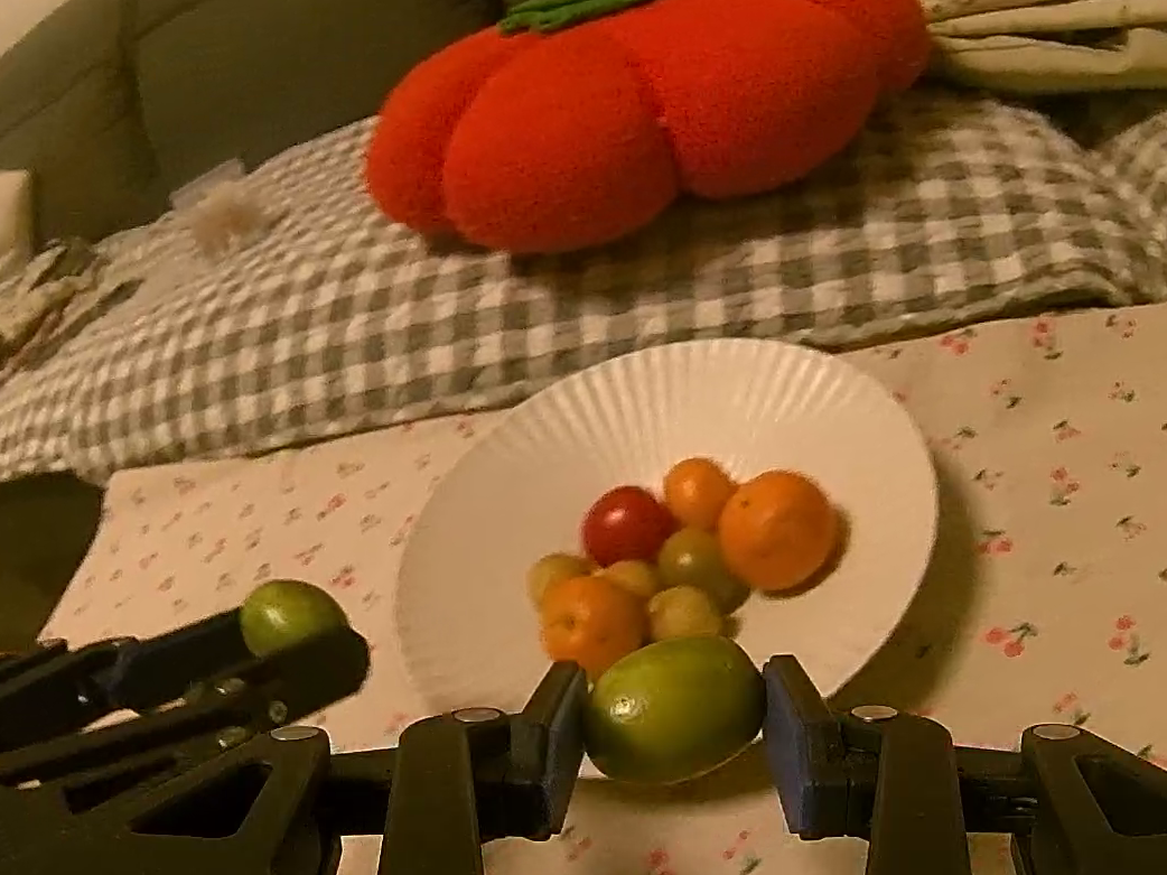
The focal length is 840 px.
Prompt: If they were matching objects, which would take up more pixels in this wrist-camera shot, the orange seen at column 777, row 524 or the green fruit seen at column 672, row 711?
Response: The green fruit.

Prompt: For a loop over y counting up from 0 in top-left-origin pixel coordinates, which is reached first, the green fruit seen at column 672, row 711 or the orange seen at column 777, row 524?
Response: The orange.

